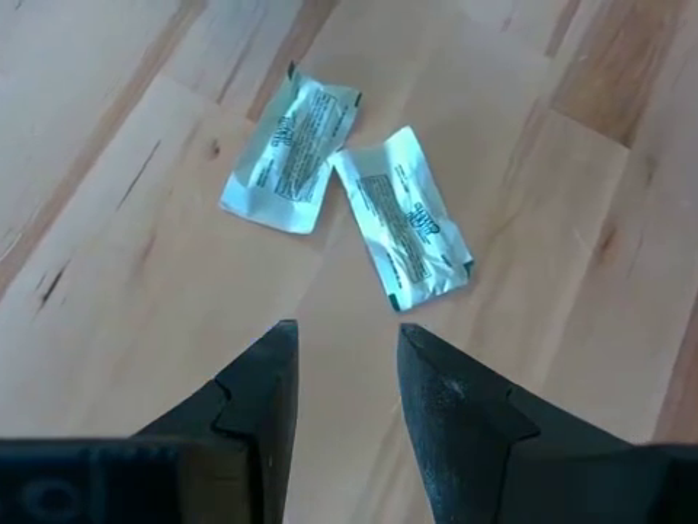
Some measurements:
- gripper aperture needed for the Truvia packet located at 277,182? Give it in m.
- It measures about 0.031 m.
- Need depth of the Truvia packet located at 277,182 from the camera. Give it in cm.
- About 17.4 cm from the camera.
